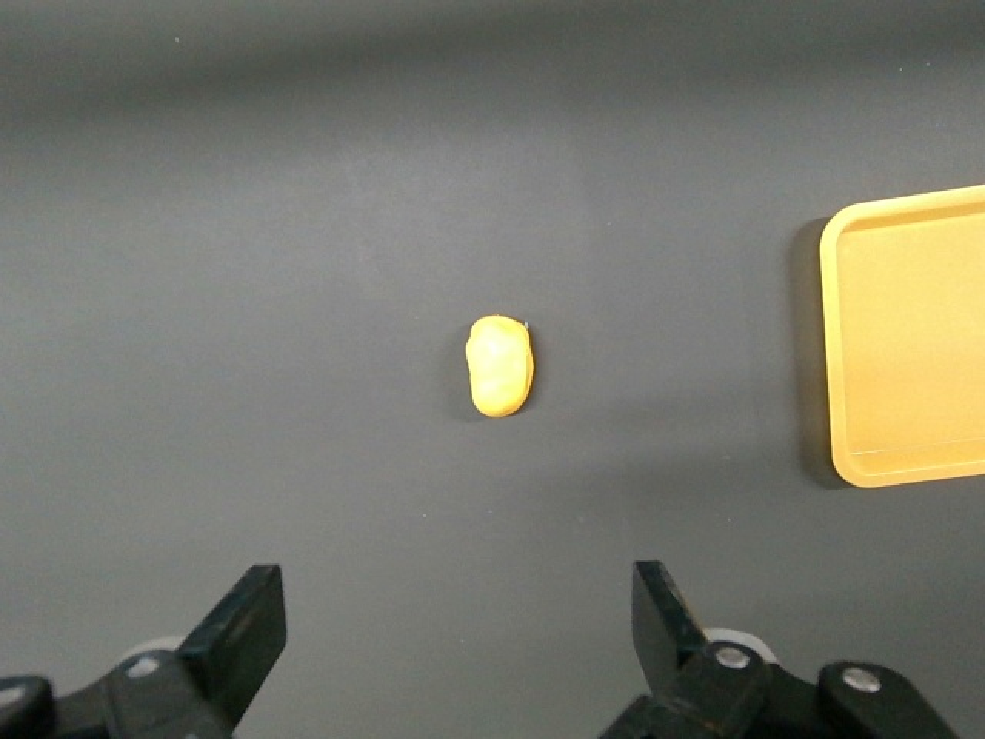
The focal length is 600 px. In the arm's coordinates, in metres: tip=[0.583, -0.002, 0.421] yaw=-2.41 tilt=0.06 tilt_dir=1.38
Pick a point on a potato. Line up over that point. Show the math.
Potato: pixel (500, 365)
Spot straight below the gripper: (508, 391)
Gap right in the image: about -0.006 m
Gap up in the image: about 0.024 m
Image right, in the arm's axes = (cos(yaw), sin(yaw)) = (cos(-2.41), sin(-2.41)) = (-0.744, -0.668)
Image up, in the arm's axes = (-sin(yaw), cos(yaw)) = (0.668, -0.744)
Move = gap right * image right + gap up * image up = -0.006 * (-0.744, -0.668) + 0.024 * (0.668, -0.744) = (0.020, -0.014) m
Goal = tip + move = (0.583, -0.002) + (0.020, -0.014) = (0.603, -0.016) m
Length of the move = sqrt(0.020^2 + (-0.014)^2) = 0.024 m
Already lined up (within 0.02 m)? 0.024 >= 0.02, so no
